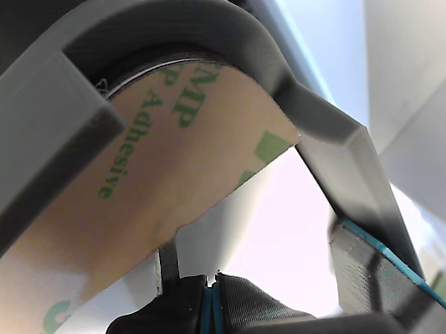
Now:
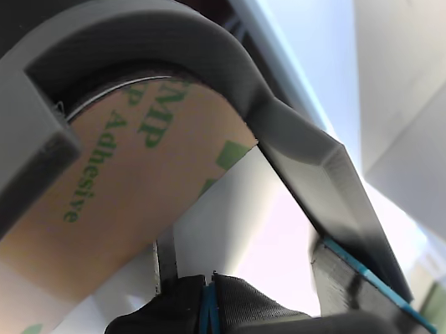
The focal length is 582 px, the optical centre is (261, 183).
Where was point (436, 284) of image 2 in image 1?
[441, 273]
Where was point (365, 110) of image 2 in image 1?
[374, 100]
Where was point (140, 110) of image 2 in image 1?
[175, 90]
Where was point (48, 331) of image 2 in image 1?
[77, 308]
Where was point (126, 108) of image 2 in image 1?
[162, 88]
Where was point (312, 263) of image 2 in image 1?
[330, 242]
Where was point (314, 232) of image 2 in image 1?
[332, 213]
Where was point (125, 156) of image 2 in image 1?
[159, 135]
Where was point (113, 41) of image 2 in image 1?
[149, 24]
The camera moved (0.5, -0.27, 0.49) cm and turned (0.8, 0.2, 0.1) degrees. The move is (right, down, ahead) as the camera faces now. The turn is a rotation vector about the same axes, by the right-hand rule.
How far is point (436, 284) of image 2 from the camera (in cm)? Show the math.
Match in image 1: (441, 273)
Lens distortion: too large to triangulate
Estimated depth ≈ 49.8 cm
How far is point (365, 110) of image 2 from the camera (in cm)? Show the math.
Match in image 1: (374, 100)
Lens distortion: small
With the camera's turn undone = (374, 100) rotated by (-0.8, -0.2, -0.1) degrees = (372, 108)
Shift in x = 372 - 365 = 7 px, too small to triangulate
Estimated depth ≈ 30.9 cm
